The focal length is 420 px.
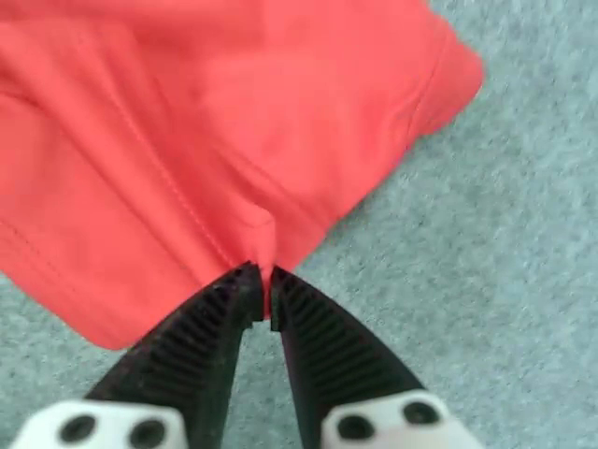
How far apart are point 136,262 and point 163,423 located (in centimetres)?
11.7

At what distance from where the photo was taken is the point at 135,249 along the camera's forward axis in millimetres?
180

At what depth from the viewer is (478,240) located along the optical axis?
244mm

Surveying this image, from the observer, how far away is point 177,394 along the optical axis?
8.3 centimetres

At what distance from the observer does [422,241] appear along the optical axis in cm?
23.4

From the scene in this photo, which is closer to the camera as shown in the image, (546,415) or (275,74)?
(275,74)

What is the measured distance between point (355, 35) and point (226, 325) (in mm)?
136

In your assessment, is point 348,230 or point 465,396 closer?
point 348,230

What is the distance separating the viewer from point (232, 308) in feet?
0.363

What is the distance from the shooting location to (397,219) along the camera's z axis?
0.227m

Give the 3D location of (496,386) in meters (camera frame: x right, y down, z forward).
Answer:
(0.132, 0.109, 0.276)

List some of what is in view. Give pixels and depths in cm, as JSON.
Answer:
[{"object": "red shirt", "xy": [187, 141], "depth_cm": 17.5}]

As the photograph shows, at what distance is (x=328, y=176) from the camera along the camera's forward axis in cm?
18.4

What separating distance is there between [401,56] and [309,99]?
0.044 meters

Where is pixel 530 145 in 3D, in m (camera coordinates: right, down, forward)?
(0.132, -0.041, 0.238)

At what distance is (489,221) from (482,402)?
0.123 m

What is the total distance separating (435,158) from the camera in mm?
224

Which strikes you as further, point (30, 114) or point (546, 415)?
point (546, 415)
